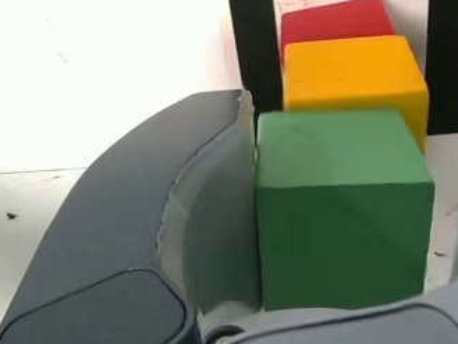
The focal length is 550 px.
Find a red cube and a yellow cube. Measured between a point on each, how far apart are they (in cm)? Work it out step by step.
Red cube: pixel (334, 22), depth ≈ 20.7 cm
Yellow cube: pixel (354, 75), depth ≈ 16.5 cm
Gap in the image plane ≈ 2.6 cm
Depth gap = 20.7 − 16.5 = 4.2 cm
Straight-line distance = √(gap in the image plane² + depth gap²) = √(2.6² + 4.2²) = 4.9 cm
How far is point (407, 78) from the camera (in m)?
0.160
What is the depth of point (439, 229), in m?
0.283
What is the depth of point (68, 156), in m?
0.271
